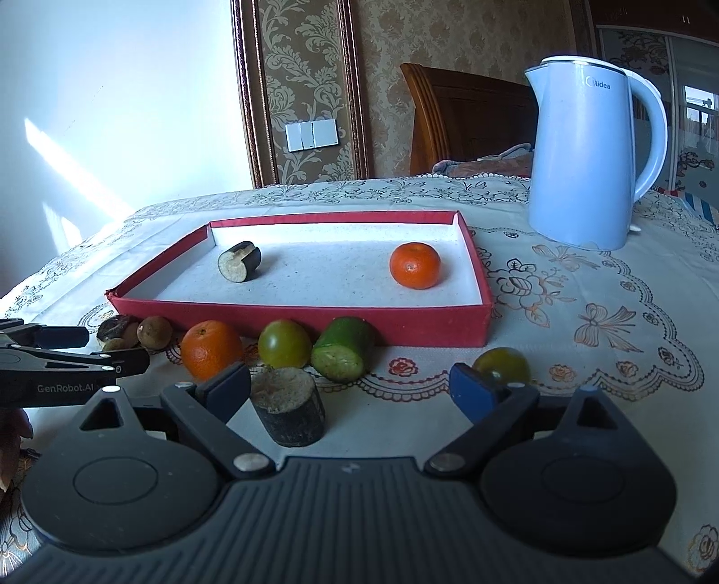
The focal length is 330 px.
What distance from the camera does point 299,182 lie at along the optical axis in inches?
40.37

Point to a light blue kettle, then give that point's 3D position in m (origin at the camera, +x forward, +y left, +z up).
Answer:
(589, 157), at (0.285, -0.273, 0.144)

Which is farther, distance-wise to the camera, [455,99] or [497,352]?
[455,99]

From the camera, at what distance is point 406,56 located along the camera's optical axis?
1.08 metres

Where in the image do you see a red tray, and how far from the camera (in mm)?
[298,311], 212 mm

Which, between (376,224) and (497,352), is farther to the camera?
(376,224)

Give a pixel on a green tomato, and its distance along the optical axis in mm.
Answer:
(284, 343), 197 mm

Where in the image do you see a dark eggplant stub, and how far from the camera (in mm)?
[290,411], 145 mm

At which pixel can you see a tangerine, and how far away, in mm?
(414, 265), 263 mm

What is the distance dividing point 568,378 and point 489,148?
1386mm

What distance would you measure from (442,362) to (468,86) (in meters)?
1.42

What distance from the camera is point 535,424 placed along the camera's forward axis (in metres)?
0.08

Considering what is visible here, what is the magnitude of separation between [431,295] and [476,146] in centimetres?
123.1

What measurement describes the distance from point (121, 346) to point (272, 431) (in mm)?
151

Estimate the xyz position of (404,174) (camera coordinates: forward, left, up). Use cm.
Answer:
(127.6, -23.0, 44.1)

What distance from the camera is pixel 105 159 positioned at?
752 millimetres

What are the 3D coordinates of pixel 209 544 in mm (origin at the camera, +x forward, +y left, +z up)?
(34, 20, -37)

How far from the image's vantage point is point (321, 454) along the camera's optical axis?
0.15 m

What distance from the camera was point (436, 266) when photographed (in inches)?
10.36

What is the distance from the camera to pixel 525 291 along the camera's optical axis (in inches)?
10.16

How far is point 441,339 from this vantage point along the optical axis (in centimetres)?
20.7
